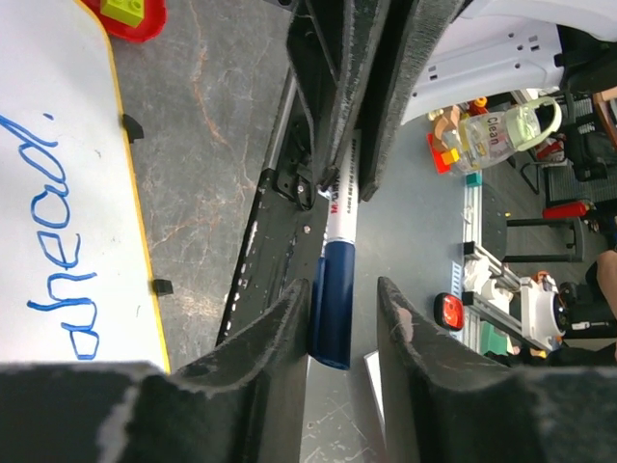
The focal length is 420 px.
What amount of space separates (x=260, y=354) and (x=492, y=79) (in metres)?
0.43

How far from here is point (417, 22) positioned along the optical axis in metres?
0.14

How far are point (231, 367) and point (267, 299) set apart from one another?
0.44 meters

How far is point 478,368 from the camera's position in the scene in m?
0.07

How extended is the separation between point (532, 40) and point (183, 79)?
0.38 m

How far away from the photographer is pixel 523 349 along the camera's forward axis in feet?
3.36

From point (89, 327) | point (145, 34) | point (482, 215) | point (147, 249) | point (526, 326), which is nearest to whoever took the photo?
point (89, 327)

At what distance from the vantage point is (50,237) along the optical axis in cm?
27.8

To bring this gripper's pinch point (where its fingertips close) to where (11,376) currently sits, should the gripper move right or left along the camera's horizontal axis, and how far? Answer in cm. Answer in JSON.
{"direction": "left", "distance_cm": 3.7}

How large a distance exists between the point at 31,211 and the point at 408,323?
258 mm

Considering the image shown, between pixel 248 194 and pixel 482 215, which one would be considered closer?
pixel 248 194

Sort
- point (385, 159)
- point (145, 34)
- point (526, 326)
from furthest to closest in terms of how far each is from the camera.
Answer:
point (526, 326) > point (145, 34) > point (385, 159)

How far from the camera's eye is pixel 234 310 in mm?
475

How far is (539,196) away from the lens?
4.10 metres

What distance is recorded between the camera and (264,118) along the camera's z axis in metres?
0.56

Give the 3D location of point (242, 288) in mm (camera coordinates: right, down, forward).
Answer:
(-74, 66, 487)

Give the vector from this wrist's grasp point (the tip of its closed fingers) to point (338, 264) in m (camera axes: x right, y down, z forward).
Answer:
(-0.002, -0.008, -0.009)

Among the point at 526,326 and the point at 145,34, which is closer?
the point at 145,34

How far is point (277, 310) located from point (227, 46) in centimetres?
50.8

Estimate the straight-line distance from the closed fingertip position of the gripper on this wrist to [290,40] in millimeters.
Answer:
109

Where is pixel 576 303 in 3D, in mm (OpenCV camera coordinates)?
(654, 176, 957)

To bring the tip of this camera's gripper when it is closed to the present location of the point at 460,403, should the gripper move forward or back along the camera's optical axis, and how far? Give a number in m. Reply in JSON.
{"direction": "back", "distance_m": 0.107}

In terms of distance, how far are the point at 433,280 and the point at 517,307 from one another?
358 millimetres

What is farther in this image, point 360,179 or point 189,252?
point 189,252

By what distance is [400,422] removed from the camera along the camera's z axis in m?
0.07

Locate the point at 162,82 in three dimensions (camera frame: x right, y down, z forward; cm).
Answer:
(-15.8, -16.2, 46.9)

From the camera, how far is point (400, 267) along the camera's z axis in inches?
27.78
